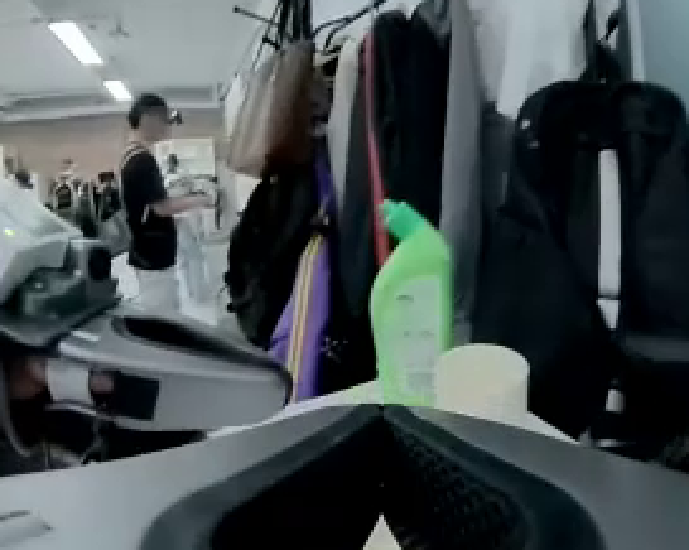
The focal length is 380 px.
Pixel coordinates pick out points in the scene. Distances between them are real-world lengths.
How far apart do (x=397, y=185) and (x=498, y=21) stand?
14.95 inches

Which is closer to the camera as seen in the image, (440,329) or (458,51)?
(440,329)

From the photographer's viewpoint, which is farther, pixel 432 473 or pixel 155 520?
pixel 432 473

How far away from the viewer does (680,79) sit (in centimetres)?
65.7

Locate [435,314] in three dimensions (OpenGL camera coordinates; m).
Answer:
(0.093, -0.042, -0.388)

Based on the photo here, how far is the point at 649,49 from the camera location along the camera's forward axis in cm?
70.2

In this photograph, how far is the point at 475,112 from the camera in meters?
0.575

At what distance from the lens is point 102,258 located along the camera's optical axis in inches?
7.63

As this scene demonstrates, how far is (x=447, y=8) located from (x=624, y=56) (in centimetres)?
55.8

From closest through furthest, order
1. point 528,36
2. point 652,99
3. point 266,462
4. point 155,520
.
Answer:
1. point 155,520
2. point 266,462
3. point 652,99
4. point 528,36

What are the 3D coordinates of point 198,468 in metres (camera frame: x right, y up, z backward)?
(-0.030, -0.040, -0.075)

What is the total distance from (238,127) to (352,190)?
376 millimetres

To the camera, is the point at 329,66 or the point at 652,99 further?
the point at 329,66

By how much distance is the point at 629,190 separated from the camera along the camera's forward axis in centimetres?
41.3

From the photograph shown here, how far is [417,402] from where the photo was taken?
42.0 cm

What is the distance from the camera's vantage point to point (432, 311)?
38.7cm

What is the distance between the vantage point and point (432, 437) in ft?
0.309

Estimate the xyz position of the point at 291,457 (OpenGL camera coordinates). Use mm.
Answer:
(-12, -40, -82)

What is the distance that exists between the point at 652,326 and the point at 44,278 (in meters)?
0.533

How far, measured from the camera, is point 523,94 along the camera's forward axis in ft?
1.741

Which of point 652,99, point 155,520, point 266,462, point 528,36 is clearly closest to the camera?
point 155,520

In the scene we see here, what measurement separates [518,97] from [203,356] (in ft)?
2.001

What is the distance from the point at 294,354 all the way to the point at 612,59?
2.936ft
